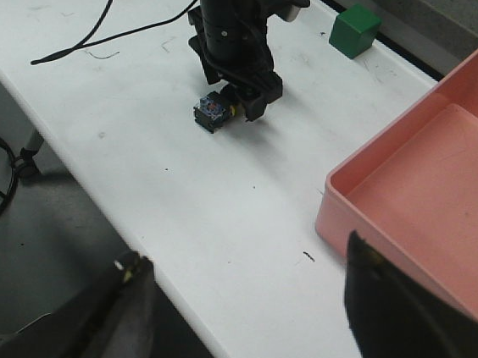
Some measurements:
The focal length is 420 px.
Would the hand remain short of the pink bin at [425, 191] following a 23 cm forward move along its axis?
Yes
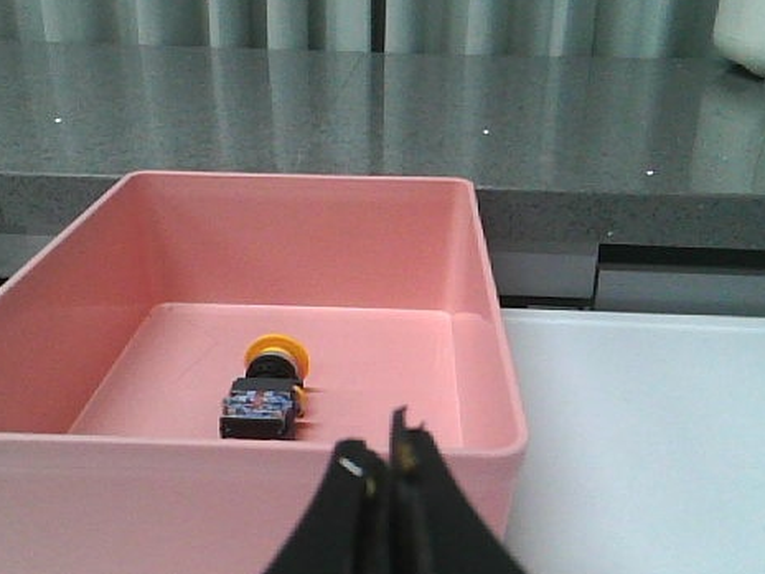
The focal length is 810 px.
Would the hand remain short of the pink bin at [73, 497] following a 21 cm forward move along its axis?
No
